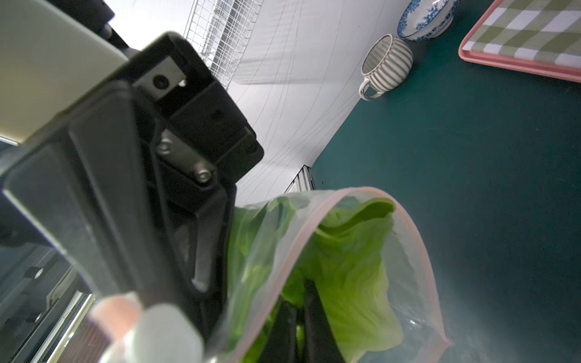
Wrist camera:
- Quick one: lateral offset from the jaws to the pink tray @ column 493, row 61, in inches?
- Right: 11.3 inches.
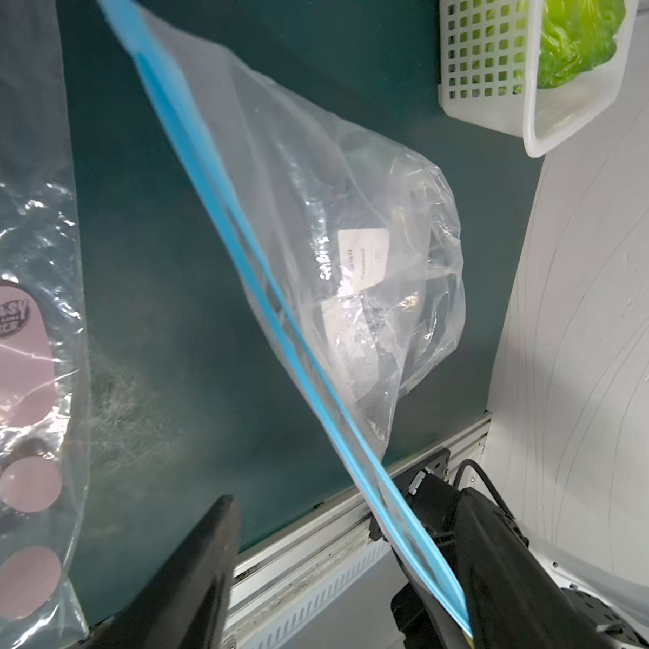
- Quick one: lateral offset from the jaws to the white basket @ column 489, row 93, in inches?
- Right: 4.8 inches.
